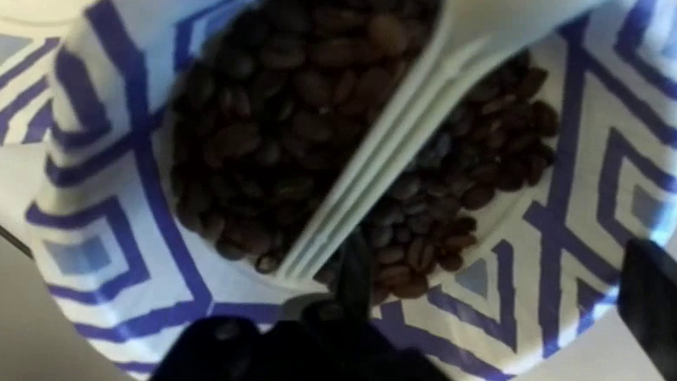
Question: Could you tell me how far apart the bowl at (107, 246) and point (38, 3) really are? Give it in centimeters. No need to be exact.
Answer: 8

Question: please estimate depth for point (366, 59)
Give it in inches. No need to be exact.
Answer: 6

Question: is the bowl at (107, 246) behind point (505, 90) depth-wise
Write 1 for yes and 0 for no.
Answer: 0

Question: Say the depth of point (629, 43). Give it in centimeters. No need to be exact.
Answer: 13

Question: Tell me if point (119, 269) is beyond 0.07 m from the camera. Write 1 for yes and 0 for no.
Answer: 1

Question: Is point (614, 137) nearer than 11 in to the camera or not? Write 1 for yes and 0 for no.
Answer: 1

